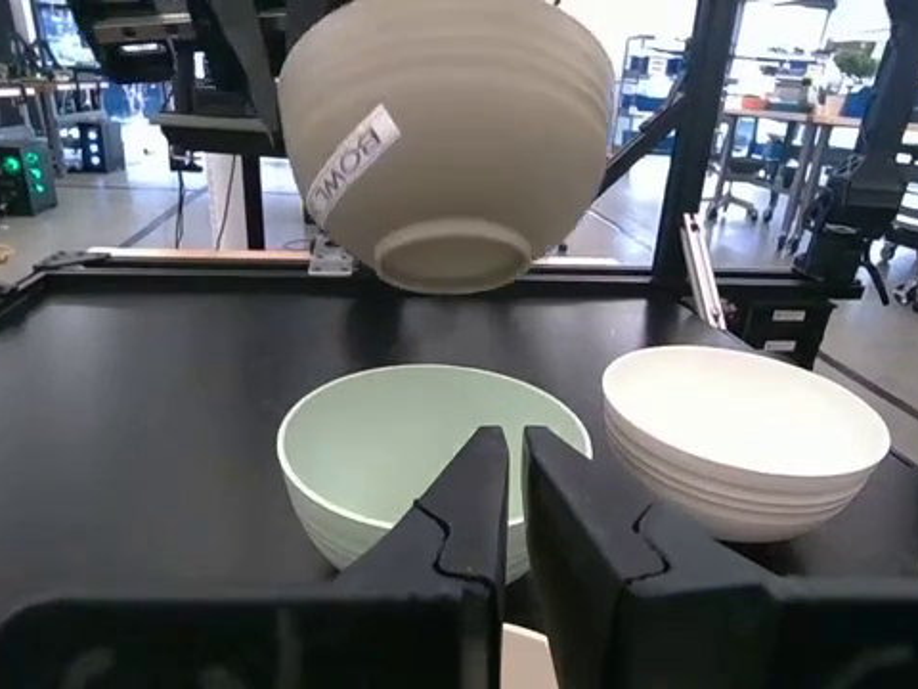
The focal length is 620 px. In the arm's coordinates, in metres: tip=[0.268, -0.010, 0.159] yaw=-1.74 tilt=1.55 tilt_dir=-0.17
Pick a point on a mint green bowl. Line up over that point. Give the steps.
Mint green bowl: at (423, 456)
Going straight down, the gripper lands: below the picture
Error right in the picture ≈ -0.026 m
Error up in the picture ≈ 0.221 m
Picture right, in the arm's axes = (cos(yaw), sin(yaw)) = (cos(-1.74), sin(-1.74)) = (-0.168, -0.986)
Picture up, in the arm's axes = (-sin(yaw), cos(yaw)) = (0.986, -0.168)
Move = error right · picture right + error up · picture up = -0.026 · (-0.168, -0.986) + 0.221 · (0.986, -0.168) = (0.222, -0.011) m
New position = tip + move = (0.268, -0.010) + (0.222, -0.011) = (0.490, -0.021) m
Length of the move = √(0.222² + (-0.011)²) = 0.222 m
Lined up already (within 0.02 m)? 0.222 ≥ 0.02, so no
